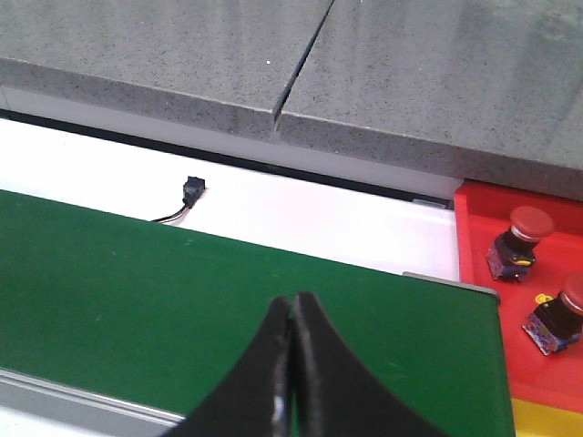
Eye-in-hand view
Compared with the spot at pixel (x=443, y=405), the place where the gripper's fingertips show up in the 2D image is higher.
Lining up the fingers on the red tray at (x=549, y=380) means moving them 8.5 in to the right and 7.9 in down.
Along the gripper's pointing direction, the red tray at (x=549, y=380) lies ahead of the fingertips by 8.3 in.
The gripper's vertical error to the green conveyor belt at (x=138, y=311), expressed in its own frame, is 4.5 in down.
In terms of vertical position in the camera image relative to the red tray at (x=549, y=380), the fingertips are further up.
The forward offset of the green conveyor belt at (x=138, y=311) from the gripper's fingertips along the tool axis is 7.2 in.
